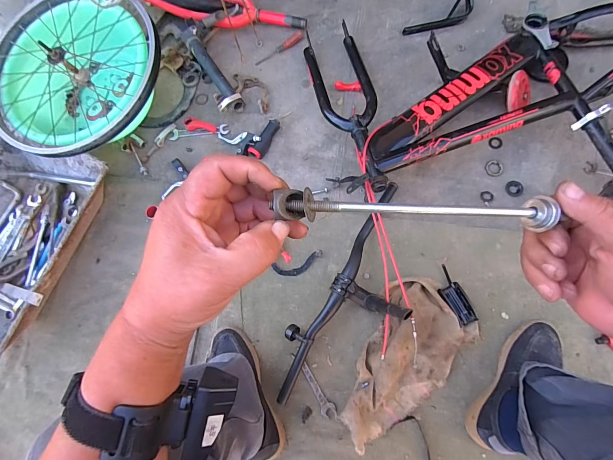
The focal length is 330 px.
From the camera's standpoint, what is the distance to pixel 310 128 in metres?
0.81

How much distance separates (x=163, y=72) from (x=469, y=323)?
3.056 ft

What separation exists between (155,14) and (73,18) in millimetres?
215

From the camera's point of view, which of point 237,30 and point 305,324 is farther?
point 237,30

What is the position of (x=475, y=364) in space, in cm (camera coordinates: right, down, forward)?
(34.3, 27.2, 66.6)

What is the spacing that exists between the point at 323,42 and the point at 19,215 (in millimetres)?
862

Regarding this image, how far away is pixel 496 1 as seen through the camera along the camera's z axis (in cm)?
83.7

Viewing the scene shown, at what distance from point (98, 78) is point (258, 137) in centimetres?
43.4

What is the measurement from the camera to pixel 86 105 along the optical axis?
837mm

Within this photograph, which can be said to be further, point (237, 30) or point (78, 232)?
point (237, 30)

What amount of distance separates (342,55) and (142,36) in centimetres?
46.4

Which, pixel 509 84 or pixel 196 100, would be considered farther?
pixel 196 100

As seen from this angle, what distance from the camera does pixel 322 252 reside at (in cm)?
75.4

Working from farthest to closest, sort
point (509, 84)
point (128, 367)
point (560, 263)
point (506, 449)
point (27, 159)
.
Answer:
point (27, 159) → point (509, 84) → point (506, 449) → point (560, 263) → point (128, 367)

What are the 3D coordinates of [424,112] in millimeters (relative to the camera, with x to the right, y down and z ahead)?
(254, -252, 708)

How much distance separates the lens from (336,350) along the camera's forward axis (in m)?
0.71

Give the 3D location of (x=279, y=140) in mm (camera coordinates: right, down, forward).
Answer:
(-67, -221, 814)

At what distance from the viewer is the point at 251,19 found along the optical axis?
0.82 meters

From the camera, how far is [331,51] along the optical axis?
84.5 cm

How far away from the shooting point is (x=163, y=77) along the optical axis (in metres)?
0.84

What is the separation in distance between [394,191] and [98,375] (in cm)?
67.2

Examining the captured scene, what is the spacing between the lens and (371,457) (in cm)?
66.4

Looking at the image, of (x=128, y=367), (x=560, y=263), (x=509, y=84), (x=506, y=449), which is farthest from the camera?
(x=509, y=84)
